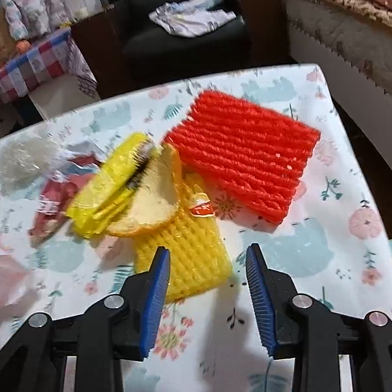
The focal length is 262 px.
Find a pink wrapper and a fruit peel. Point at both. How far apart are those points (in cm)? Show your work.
Pink wrapper: pixel (53, 199), depth ≈ 18.1 cm
Fruit peel: pixel (151, 205), depth ≈ 16.5 cm
Offset in the image plane ≈ 8.6 cm
Depth offset = 18.1 - 16.5 = 1.6 cm
Straight-line distance = √(offset in the image plane² + depth offset²) = √(8.6² + 1.6²) = 8.7 cm
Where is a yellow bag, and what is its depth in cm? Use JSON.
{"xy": [113, 182], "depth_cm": 18.4}
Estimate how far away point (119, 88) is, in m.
1.118
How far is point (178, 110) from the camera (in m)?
0.258
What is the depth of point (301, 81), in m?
0.240
